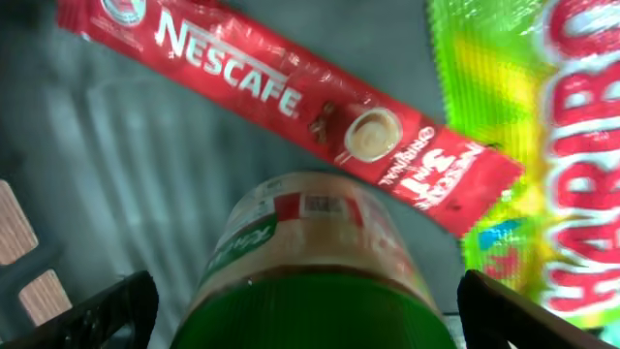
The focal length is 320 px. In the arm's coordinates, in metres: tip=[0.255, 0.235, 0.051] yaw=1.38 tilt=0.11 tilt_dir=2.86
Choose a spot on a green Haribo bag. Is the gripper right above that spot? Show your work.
Green Haribo bag: at (557, 146)
Spot straight below the gripper: (307, 230)
Gap right in the image ~ 0.077 m
Gap up in the image ~ 0.040 m
Image right, in the arm's axes = (cos(yaw), sin(yaw)) = (cos(1.38), sin(1.38)) = (0.190, 0.982)
Image up, in the arm's axes = (-sin(yaw), cos(yaw)) = (-0.982, 0.190)
Move = gap right * image right + gap up * image up = 0.077 * (0.190, 0.982) + 0.040 * (-0.982, 0.190) = (-0.025, 0.083) m
Target = tip + move = (0.255, 0.235) + (-0.025, 0.083) = (0.230, 0.318) m
Length of the move = sqrt((-0.025)**2 + 0.083**2) = 0.087 m
Lined up (within 0.02 m)? 0.087 >= 0.02, so no
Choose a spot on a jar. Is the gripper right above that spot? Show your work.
Jar: at (308, 233)
Spot straight below the gripper: (307, 230)
Gap right in the image ~ 0.000 m
Gap up in the image ~ 0.026 m
Image right, in the arm's axes = (cos(yaw), sin(yaw)) = (cos(1.38), sin(1.38)) = (0.190, 0.982)
Image up, in the arm's axes = (-sin(yaw), cos(yaw)) = (-0.982, 0.190)
Move = gap right * image right + gap up * image up = 0.000 * (0.190, 0.982) + 0.026 * (-0.982, 0.190) = (-0.026, 0.005) m
Target = tip + move = (0.255, 0.235) + (-0.026, 0.005) = (0.229, 0.240) m
Length of the move = sqrt((-0.026)**2 + 0.005**2) = 0.026 m
Lined up (within 0.02 m)? 0.026 >= 0.02, so no
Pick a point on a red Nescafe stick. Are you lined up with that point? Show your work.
Red Nescafe stick: at (281, 97)
Spot straight below the gripper: (307, 230)
Gap right in the image ~ -0.009 m
Gap up in the image ~ 0.053 m
Image right, in the arm's axes = (cos(yaw), sin(yaw)) = (cos(1.38), sin(1.38)) = (0.190, 0.982)
Image up, in the arm's axes = (-sin(yaw), cos(yaw)) = (-0.982, 0.190)
Move = gap right * image right + gap up * image up = -0.009 * (0.190, 0.982) + 0.053 * (-0.982, 0.190) = (-0.054, 0.001) m
Target = tip + move = (0.255, 0.235) + (-0.054, 0.001) = (0.201, 0.236) m
Length of the move = sqrt((-0.054)**2 + 0.001**2) = 0.054 m
Lined up (within 0.02 m)? 0.054 >= 0.02, so no
